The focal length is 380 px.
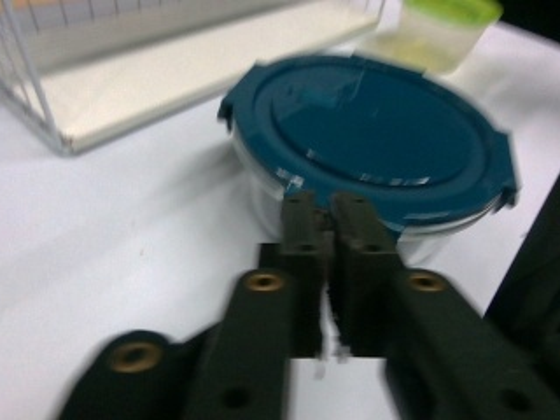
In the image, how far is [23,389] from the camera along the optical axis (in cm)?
15.8

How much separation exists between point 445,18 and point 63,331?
39.1 cm

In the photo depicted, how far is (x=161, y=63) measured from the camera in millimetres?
324

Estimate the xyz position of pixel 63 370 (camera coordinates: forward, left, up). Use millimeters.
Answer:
(164, 93, -69)

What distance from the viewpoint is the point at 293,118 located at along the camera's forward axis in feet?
0.64

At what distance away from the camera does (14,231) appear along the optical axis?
20.9 cm

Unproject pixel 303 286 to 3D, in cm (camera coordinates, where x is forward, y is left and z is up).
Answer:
(7.8, -0.5, -1.6)

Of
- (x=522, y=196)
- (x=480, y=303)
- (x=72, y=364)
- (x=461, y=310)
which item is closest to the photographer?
(x=461, y=310)

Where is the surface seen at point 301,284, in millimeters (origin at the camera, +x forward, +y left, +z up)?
(78, -5, -15)

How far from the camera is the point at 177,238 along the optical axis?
219 mm

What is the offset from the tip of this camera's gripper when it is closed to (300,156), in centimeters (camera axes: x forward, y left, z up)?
(6.6, 0.2, 3.3)

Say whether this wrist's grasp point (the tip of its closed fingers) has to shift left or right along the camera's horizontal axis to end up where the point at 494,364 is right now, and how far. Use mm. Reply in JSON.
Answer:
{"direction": "right", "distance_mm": 18}

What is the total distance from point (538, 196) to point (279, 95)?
8.54 inches

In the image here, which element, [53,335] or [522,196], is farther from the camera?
[522,196]

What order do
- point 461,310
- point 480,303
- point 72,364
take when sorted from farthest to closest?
1. point 480,303
2. point 72,364
3. point 461,310

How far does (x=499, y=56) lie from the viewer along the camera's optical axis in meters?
0.46

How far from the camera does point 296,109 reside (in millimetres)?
201

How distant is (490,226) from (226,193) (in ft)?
0.59

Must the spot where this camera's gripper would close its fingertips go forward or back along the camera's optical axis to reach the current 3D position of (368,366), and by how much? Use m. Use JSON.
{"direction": "forward", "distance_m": 0.067}

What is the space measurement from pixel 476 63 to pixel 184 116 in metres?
0.35

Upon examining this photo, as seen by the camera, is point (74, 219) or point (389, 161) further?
point (74, 219)

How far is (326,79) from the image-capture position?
227 mm

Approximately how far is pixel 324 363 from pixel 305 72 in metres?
0.16

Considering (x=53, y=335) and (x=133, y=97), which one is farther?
(x=133, y=97)

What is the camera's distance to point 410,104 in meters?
0.22

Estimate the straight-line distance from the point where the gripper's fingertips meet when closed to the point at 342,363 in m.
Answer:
0.10

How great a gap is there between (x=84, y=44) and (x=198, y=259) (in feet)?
0.80
